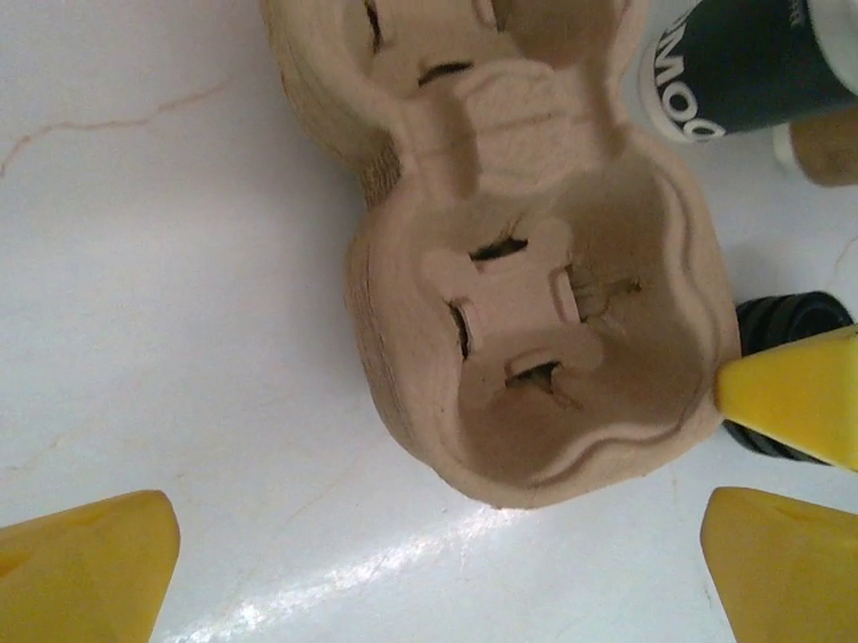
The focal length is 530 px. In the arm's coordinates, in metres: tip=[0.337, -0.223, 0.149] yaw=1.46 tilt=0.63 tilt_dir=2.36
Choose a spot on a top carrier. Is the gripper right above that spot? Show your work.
Top carrier: pixel (536, 335)
Spot straight below the gripper: (305, 416)
Offset right in the image ≈ 0.074 m
Offset up in the image ≈ 0.031 m
Image right, in the arm's axes = (cos(yaw), sin(yaw)) = (cos(1.46), sin(1.46)) = (0.111, 0.994)
Image up, in the arm's axes = (-sin(yaw), cos(yaw)) = (-0.994, 0.111)
Move = offset right × image right + offset up × image up = 0.074 × (0.111, 0.994) + 0.031 × (-0.994, 0.111) = (-0.023, 0.077) m
Goal = tip + move = (0.337, -0.223) + (-0.023, 0.077) = (0.314, -0.146) m
Length of the move = √((-0.023)² + 0.077²) = 0.080 m
Lined up (within 0.02 m)? 0.080 ≥ 0.02, so no
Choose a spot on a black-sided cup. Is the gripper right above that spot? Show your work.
Black-sided cup: pixel (744, 60)
Spot straight below the gripper: (305, 416)
Offset right in the image ≈ 0.173 m
Offset up in the image ≈ 0.147 m
Image right, in the arm's axes = (cos(yaw), sin(yaw)) = (cos(1.46), sin(1.46)) = (0.111, 0.994)
Image up, in the arm's axes = (-sin(yaw), cos(yaw)) = (-0.994, 0.111)
Move = offset right × image right + offset up × image up = 0.173 × (0.111, 0.994) + 0.147 × (-0.994, 0.111) = (-0.127, 0.188) m
Goal = tip + move = (0.337, -0.223) + (-0.127, 0.188) = (0.210, -0.035) m
Length of the move = √((-0.127)² + 0.188²) = 0.227 m
Lined up (within 0.02 m)? 0.227 ≥ 0.02, so no
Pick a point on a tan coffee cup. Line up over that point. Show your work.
Tan coffee cup: pixel (825, 148)
Spot straight below the gripper: (305, 416)
Offset right in the image ≈ 0.286 m
Offset up in the image ≈ 0.135 m
Image right, in the arm's axes = (cos(yaw), sin(yaw)) = (cos(1.46), sin(1.46)) = (0.111, 0.994)
Image up, in the arm's axes = (-sin(yaw), cos(yaw)) = (-0.994, 0.111)
Move = offset right × image right + offset up × image up = 0.286 × (0.111, 0.994) + 0.135 × (-0.994, 0.111) = (-0.102, 0.299) m
Goal = tip + move = (0.337, -0.223) + (-0.102, 0.299) = (0.235, 0.076) m
Length of the move = √((-0.102)² + 0.299²) = 0.316 m
Lined up before the move (within 0.02 m)? 0.316 ≥ 0.02, so no
